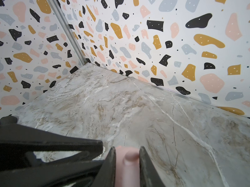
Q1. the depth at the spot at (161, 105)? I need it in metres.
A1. About 0.348 m.

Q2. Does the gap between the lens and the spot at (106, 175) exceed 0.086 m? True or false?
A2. False.

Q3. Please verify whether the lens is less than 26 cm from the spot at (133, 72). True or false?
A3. False.

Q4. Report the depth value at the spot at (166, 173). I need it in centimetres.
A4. About 22.9 cm.

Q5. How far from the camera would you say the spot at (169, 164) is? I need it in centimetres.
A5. About 23.8 cm.

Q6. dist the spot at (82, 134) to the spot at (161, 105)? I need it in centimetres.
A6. About 27.2 cm.

